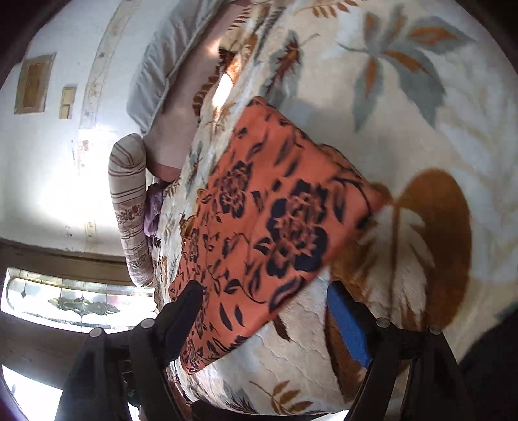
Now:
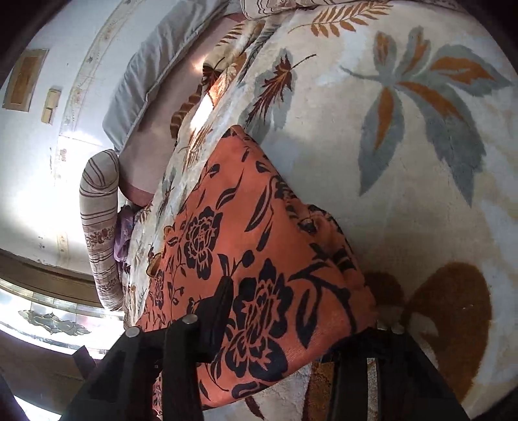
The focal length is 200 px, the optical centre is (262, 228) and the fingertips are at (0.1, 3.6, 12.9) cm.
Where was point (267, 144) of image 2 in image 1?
[285, 109]
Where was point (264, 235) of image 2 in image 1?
[291, 166]
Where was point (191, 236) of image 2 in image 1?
[225, 187]
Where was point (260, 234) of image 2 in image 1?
[288, 166]
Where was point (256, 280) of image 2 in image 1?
[286, 199]
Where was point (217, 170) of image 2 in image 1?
[245, 132]
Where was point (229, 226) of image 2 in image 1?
[259, 169]
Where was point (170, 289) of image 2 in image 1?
[205, 239]
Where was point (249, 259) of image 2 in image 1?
[278, 186]
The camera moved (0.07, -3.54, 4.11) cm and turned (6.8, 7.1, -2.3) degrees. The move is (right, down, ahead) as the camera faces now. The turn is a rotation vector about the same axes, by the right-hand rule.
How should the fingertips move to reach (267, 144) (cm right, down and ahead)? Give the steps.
Same point in image 1: (285, 109)
Lens distortion: too large to triangulate
Depth by eye ≈ 19.1 cm
Right of the camera ≈ 0.5 cm
Down from the camera ≈ -8.6 cm
From the fingertips = (right, down, depth) − fingertips = (0.5, -8.6, 19.1) − (0.1, 3.6, 12.9) = (0.4, -12.2, 6.2) cm
Between the fingers? no
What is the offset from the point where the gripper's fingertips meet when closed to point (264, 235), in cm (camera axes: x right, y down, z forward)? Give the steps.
Same point in image 1: (291, 166)
Lens distortion: too large to triangulate
Depth by eye ≈ 12.0 cm
Right of the camera = (x − centre x) × depth / focal length = (264 − 262) × 12.0 / 200 = 0.1 cm
Down from the camera = (y − centre y) × depth / focal length = (235 − 228) × 12.0 / 200 = 0.4 cm
From the fingertips = (right, down, depth) − fingertips = (0.1, 0.4, 12.0) − (0.1, 3.6, 12.9) = (0.0, -3.2, -0.9) cm
Between the fingers? no
